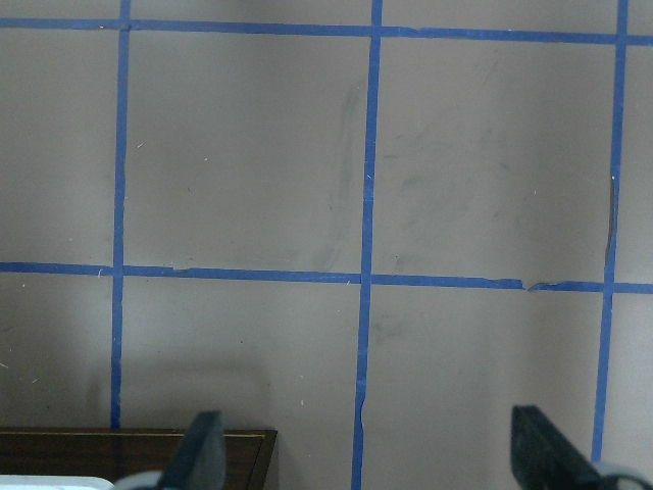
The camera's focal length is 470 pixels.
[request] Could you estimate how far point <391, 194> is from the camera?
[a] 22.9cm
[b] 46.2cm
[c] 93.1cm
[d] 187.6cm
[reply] [b]
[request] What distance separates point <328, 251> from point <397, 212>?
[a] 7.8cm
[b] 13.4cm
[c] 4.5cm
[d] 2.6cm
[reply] [a]
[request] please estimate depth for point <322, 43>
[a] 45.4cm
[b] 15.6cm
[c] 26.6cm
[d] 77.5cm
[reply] [a]
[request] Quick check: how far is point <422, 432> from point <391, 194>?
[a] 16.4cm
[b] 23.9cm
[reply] [b]
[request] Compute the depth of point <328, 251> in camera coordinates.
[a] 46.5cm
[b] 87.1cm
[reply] [a]
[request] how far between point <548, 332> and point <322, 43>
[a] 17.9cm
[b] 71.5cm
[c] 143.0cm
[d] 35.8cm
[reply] [d]
